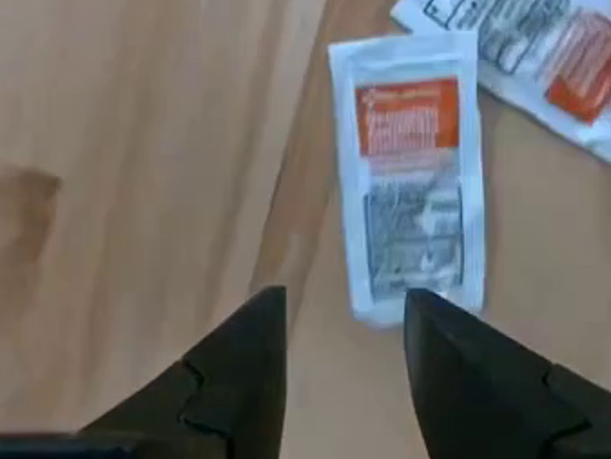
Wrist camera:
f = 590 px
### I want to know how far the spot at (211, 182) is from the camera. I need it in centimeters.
12.5 centimeters.

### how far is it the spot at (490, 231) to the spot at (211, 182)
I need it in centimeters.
6.4 centimeters.

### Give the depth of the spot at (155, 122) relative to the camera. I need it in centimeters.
12.1 centimeters.

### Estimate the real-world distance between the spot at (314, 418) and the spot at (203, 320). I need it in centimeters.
3.5 centimeters.

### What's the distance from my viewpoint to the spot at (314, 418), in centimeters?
13.7 centimeters.

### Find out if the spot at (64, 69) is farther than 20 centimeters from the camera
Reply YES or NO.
NO.

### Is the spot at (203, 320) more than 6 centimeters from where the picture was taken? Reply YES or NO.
YES.

